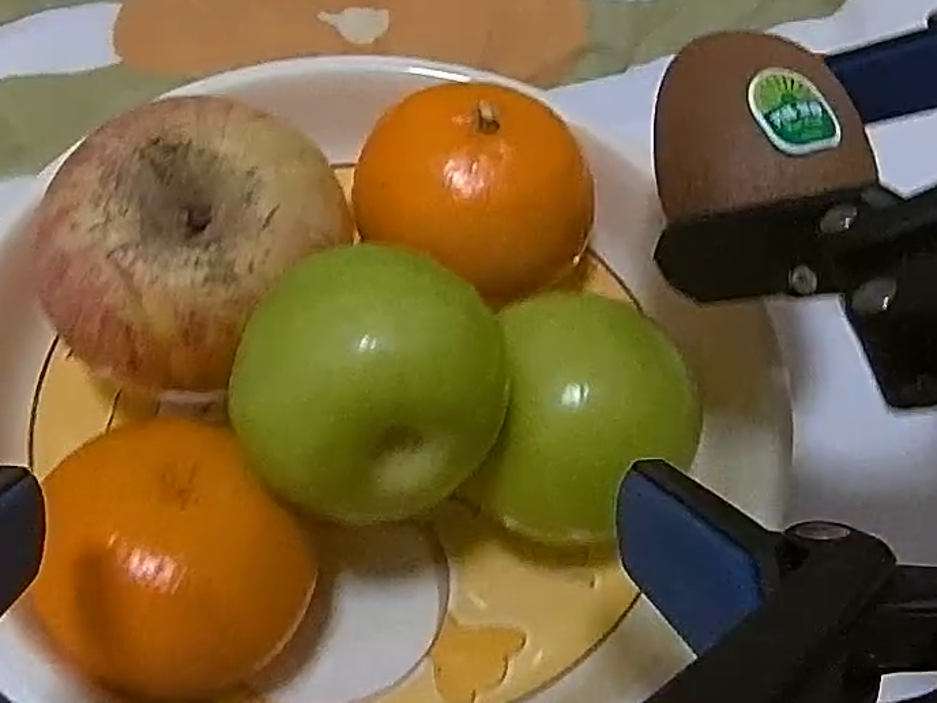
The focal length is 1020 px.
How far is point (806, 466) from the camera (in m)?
0.24
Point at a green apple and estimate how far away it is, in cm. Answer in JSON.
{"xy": [369, 378], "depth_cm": 17.6}
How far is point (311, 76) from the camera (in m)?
0.28
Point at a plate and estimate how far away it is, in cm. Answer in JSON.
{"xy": [753, 393], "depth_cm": 22.2}
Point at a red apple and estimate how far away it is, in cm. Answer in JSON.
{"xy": [189, 237], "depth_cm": 21.1}
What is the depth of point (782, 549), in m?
0.10
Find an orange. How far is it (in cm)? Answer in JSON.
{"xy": [170, 561], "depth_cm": 18.1}
